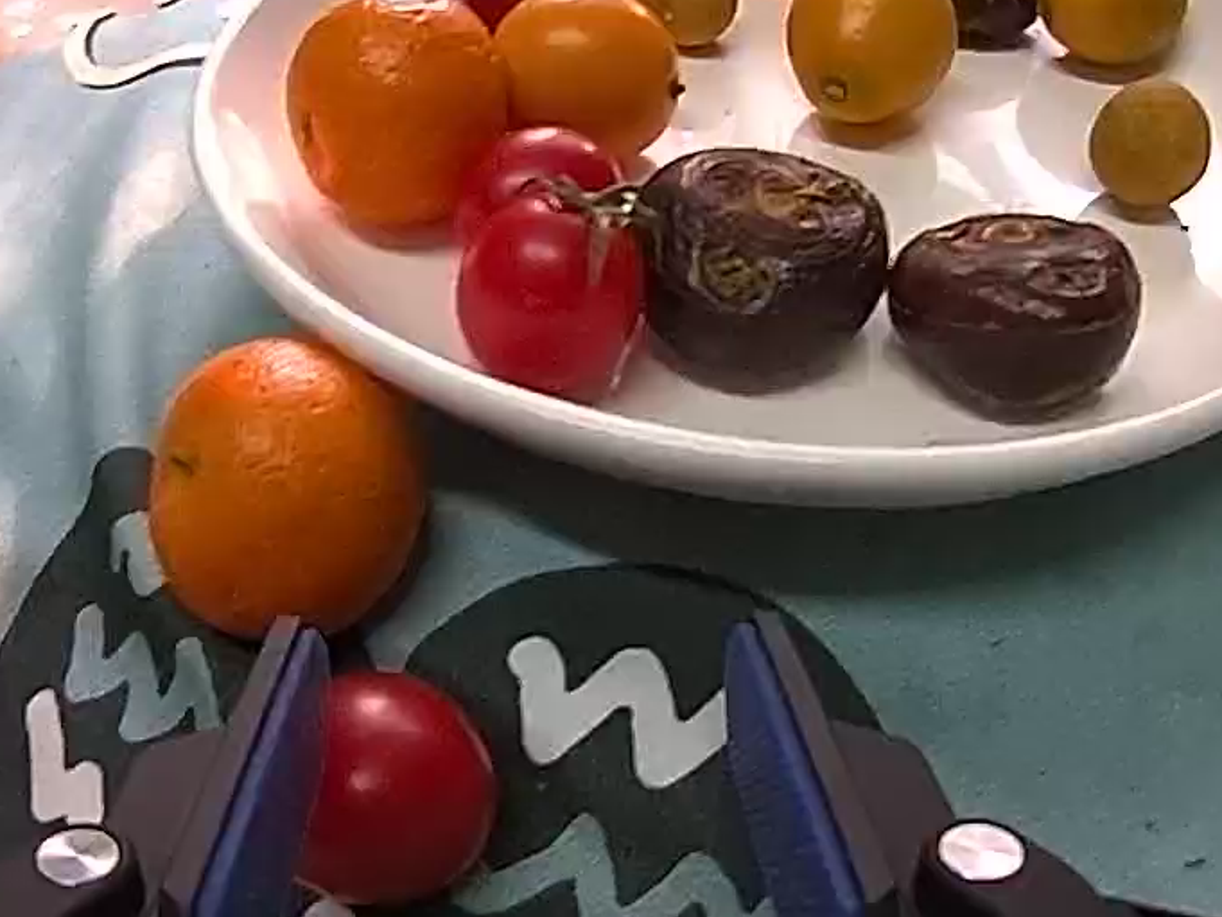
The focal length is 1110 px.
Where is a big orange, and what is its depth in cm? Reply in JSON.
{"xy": [284, 462], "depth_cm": 14.6}
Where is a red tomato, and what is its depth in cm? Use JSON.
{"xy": [404, 803], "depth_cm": 12.4}
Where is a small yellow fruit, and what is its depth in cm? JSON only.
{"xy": [1152, 130], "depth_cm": 19.5}
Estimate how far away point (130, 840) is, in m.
0.077
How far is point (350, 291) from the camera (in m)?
0.201
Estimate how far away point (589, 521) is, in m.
0.173
